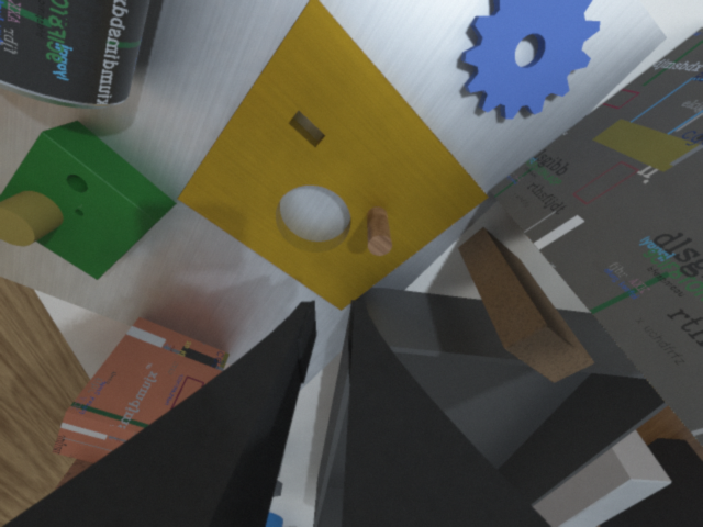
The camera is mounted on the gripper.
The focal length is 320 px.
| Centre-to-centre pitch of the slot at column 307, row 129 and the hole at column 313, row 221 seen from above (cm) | 5.5 cm |
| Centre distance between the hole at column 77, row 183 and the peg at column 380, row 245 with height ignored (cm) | 16.9 cm |
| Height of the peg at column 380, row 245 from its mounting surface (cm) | 3.4 cm |
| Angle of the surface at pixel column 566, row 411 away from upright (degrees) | 0 deg |
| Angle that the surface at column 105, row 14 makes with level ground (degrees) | 65 deg |
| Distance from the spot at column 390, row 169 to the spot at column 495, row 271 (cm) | 8.5 cm |
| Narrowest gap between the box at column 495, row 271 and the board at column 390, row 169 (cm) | 2.4 cm |
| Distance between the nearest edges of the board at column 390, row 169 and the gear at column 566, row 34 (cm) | 2.5 cm |
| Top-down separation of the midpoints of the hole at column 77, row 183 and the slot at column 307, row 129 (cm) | 13.1 cm |
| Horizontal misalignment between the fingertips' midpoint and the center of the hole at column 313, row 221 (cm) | 2.4 cm |
